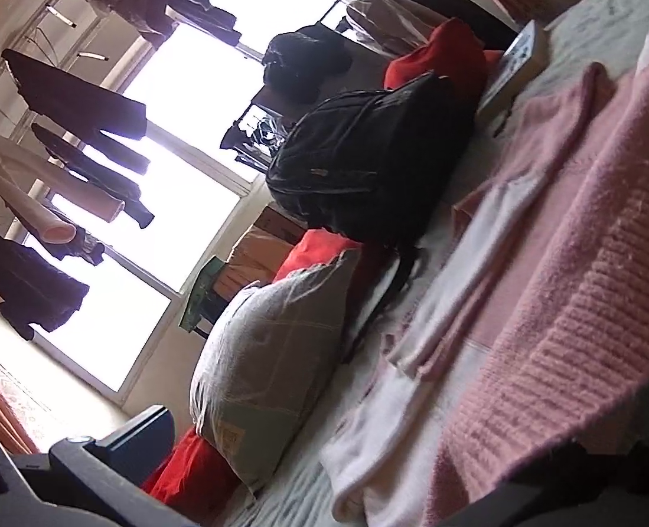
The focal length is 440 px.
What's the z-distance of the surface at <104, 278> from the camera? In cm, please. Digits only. 253.5
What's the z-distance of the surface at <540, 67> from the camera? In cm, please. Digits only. 63.9
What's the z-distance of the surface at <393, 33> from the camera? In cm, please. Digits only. 194.4
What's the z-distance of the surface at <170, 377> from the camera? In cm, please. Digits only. 249.5
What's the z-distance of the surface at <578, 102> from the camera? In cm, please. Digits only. 36.2
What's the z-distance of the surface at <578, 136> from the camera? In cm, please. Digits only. 33.9
